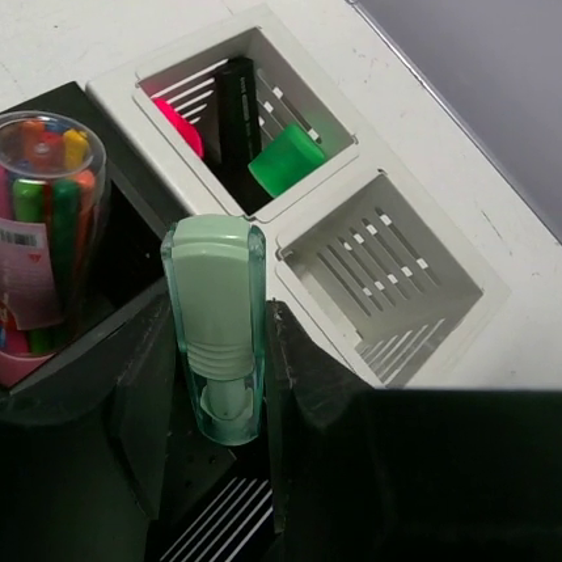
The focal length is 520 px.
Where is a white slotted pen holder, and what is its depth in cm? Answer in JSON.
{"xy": [372, 267], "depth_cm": 28.7}
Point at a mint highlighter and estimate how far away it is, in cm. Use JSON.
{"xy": [212, 253], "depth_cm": 12.4}
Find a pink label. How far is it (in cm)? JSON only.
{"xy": [15, 254], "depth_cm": 17.2}
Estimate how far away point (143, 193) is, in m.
0.20
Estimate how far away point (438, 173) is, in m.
0.44
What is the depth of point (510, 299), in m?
0.42
